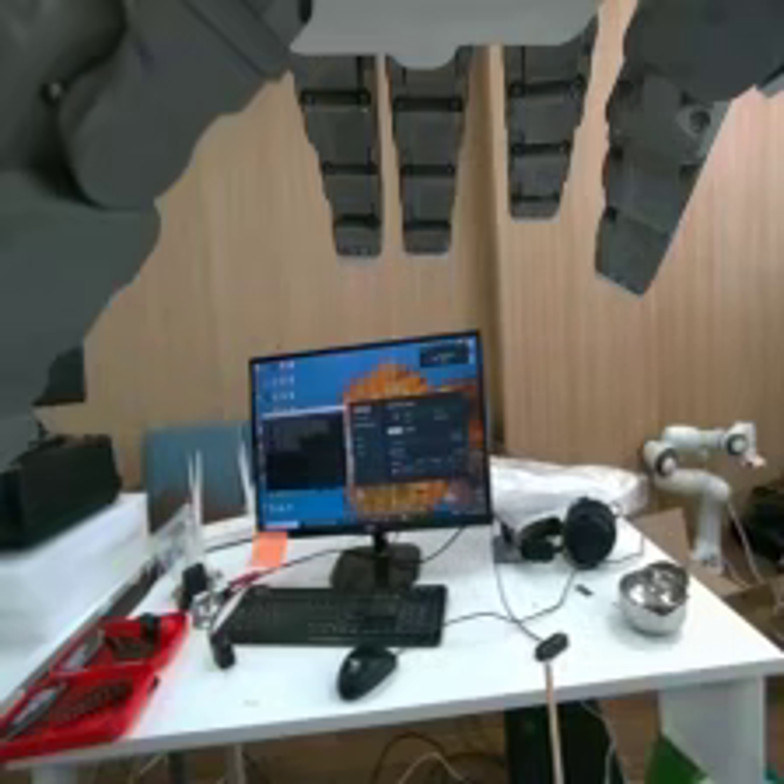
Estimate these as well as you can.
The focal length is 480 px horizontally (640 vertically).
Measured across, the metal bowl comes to 11.0 centimeters.
